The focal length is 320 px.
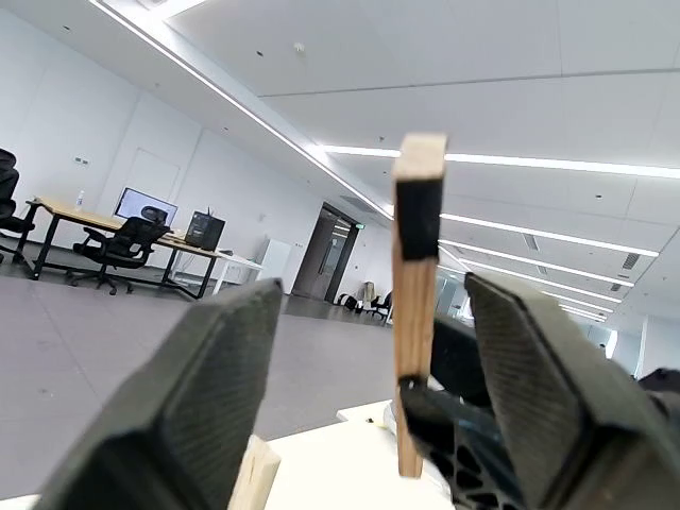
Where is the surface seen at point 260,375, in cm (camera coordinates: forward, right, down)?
(8.5, -2.6, 2.8)

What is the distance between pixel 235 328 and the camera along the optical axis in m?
0.069

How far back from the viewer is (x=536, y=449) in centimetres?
6.3

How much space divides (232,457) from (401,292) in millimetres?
62

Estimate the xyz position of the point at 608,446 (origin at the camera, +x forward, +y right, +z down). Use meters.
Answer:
(0.048, 0.038, 0.027)

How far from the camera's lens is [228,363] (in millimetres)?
67

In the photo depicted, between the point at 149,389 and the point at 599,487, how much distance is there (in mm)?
75

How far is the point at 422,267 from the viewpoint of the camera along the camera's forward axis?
9.6cm

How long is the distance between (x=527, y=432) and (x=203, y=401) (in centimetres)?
6.4

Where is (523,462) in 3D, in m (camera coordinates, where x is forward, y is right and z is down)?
(0.067, 0.034, 0.040)

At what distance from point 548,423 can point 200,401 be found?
6.4cm

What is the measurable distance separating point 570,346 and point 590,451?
1.7 cm

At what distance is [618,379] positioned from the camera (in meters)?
0.054

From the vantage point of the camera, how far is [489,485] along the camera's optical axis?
0.104m

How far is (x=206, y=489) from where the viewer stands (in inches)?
2.41

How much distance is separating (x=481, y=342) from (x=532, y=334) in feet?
0.088

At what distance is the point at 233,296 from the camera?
0.074 m

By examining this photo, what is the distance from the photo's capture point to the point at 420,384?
11.4cm
